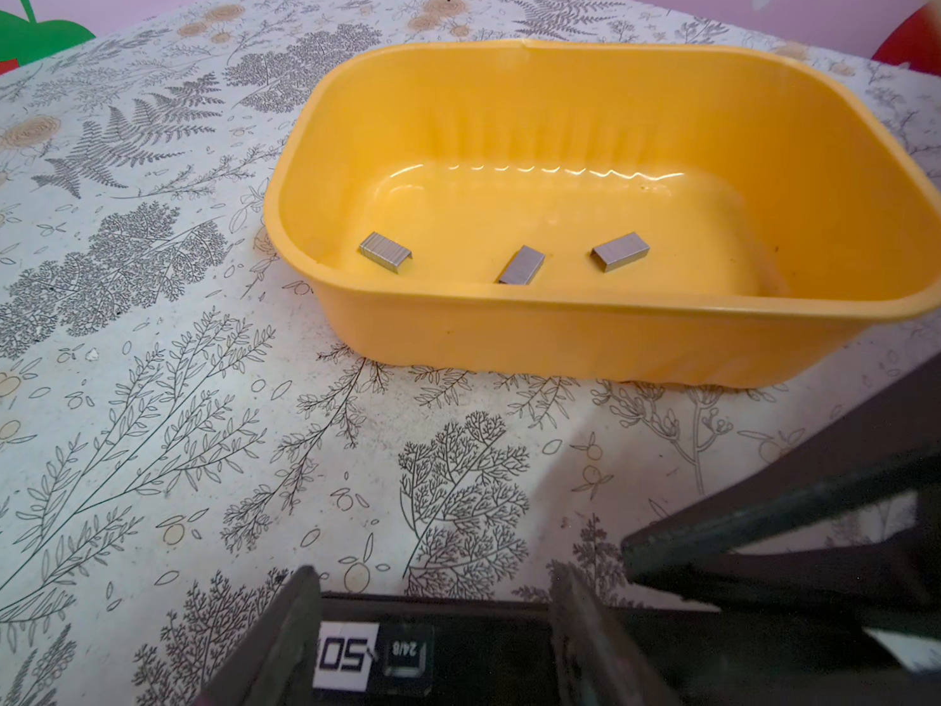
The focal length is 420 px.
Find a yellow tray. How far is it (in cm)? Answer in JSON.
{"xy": [571, 346], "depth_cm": 15.8}
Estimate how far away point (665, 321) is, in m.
0.138
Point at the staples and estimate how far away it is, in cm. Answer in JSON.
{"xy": [519, 266], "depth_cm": 21.6}
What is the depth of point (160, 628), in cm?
14.4
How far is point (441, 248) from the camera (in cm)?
23.2
